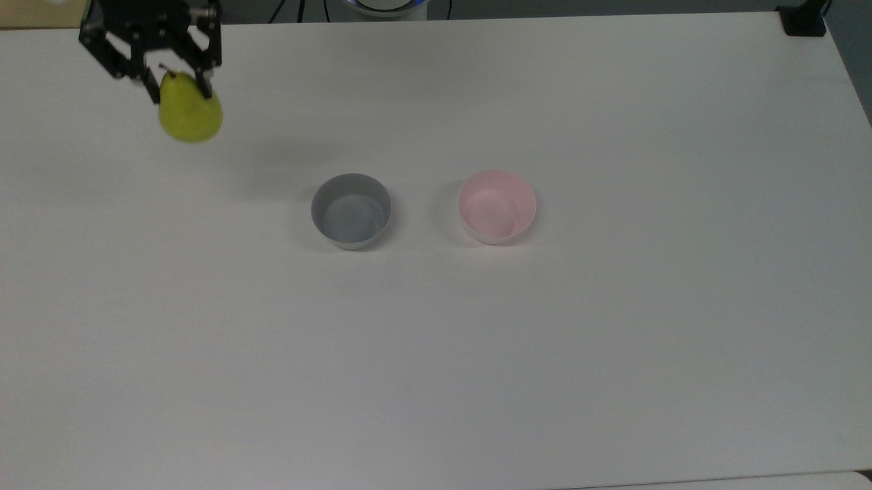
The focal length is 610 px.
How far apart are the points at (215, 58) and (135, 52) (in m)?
0.076
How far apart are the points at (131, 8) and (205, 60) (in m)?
0.104
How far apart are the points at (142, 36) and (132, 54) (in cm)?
2.5
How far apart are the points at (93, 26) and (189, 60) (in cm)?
9.1
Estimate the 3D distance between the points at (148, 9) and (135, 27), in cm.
4.8
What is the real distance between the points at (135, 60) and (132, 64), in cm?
1.2
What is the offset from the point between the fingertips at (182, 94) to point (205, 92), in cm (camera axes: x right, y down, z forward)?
3.1, 0.0, -1.1
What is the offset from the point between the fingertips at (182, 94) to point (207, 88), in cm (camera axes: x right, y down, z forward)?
3.2, -0.5, -1.0
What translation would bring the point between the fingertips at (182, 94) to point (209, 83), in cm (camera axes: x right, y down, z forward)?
3.7, -0.9, -1.5
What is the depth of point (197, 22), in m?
0.615
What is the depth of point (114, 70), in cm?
63.6
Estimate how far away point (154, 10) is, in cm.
56.6
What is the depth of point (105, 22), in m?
0.590
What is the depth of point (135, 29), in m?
0.597
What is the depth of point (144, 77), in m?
0.655
